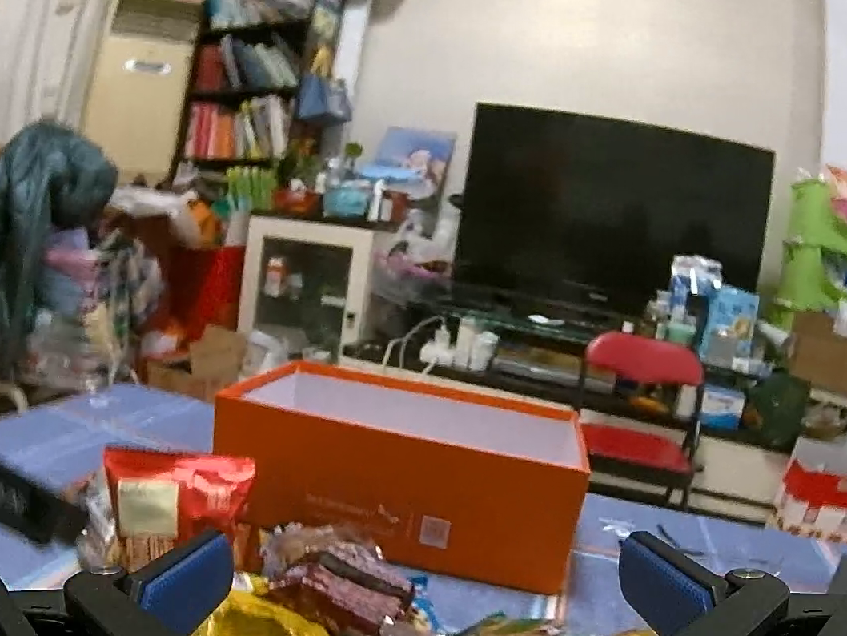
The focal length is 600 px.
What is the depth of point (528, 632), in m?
0.32
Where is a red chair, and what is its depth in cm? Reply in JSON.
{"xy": [644, 360], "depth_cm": 142.9}
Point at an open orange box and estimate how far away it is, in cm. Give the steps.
Location: (411, 486)
Edge pixels: (214, 431), (580, 506)
Size in pixels = √((580 − 214)² + (506 − 431)²) = 374 px
Real size ≈ 28.2 cm
Distance = focal length × real size / size in pixels = 600 × 28.2 / 374 = 45.2 cm
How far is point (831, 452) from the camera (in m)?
1.38
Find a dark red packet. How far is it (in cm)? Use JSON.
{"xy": [339, 590], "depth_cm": 29.7}
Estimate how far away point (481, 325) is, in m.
1.79
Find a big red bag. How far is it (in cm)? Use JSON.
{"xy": [171, 502], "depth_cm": 29.9}
